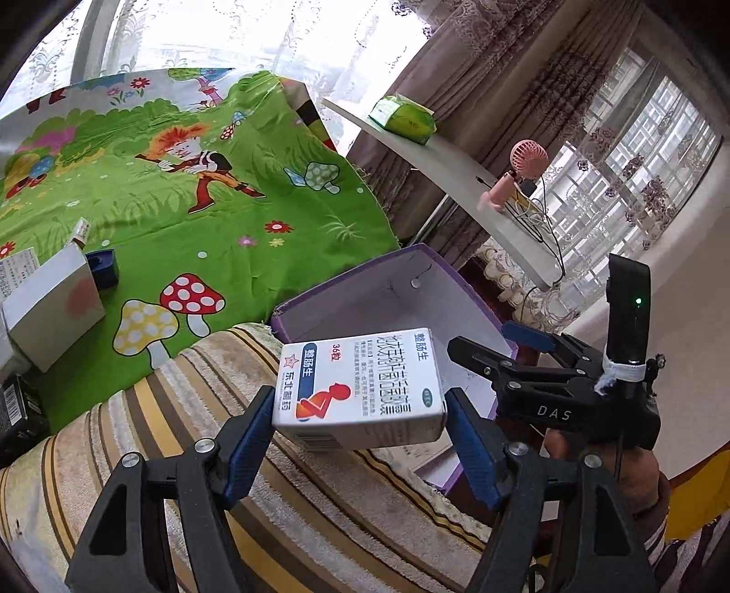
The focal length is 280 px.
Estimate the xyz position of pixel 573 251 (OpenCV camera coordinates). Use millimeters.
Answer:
(1325, -401, 1346)

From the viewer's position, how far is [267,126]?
0.38 meters

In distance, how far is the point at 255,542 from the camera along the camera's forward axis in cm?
8.2

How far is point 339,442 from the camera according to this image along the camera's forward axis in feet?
0.35

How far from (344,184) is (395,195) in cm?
88.1

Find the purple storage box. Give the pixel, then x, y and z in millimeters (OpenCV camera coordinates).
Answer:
[319, 292], at (-43, -25, 298)

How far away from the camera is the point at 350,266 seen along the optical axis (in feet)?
1.12

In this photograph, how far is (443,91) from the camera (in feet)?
2.39

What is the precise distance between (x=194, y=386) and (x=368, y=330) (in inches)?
12.70

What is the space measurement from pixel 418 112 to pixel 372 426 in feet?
2.22

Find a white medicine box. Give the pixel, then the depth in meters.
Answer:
(360, 388), 0.101 meters

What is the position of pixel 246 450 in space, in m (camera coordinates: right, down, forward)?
(-0.036, 0.043, 0.076)

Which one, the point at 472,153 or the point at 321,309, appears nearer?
the point at 321,309

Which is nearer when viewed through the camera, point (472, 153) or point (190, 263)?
point (190, 263)

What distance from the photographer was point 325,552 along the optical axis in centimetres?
8.9

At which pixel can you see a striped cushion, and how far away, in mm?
(182, 433), 108 mm

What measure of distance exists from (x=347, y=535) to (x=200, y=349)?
144 millimetres

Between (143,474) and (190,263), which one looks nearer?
(143,474)

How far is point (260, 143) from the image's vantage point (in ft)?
1.20

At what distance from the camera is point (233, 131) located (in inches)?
14.37
